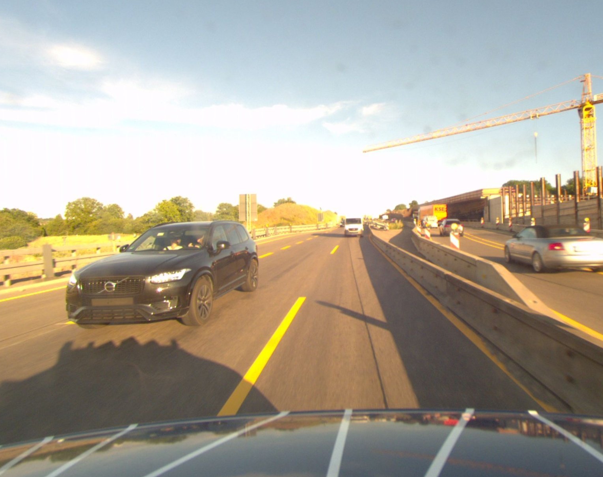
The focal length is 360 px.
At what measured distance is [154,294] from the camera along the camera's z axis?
18.1ft

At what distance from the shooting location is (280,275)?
42.2 feet

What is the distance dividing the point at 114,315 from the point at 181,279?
0.98m

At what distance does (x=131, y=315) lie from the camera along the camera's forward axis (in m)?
5.47

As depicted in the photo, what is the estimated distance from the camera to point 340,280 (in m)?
10.8

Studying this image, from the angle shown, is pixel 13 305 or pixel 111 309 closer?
pixel 111 309

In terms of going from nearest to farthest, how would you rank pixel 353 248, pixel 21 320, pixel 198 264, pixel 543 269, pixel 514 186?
pixel 198 264 < pixel 21 320 < pixel 543 269 < pixel 353 248 < pixel 514 186

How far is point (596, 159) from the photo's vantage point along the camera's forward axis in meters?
66.9

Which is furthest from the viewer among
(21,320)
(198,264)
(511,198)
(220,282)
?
(511,198)

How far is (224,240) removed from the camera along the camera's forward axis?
793 centimetres

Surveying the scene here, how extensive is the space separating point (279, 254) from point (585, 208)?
97.3 ft

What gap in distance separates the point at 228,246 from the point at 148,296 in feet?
8.19

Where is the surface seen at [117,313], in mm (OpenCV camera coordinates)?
(-2566, 1062, 5565)

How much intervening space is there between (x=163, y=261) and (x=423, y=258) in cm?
1170

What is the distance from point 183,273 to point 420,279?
5579 mm

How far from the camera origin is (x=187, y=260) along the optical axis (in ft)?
21.2

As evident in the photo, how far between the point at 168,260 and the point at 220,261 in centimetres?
92

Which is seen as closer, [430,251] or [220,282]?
[220,282]

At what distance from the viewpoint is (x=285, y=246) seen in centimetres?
2766

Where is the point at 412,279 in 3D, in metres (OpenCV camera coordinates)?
(3.11, 1.12, 9.54)

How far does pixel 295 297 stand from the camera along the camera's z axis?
28.5ft

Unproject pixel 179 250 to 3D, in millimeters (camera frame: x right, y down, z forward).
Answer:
(-2541, 256, 8173)

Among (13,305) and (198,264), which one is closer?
(198,264)
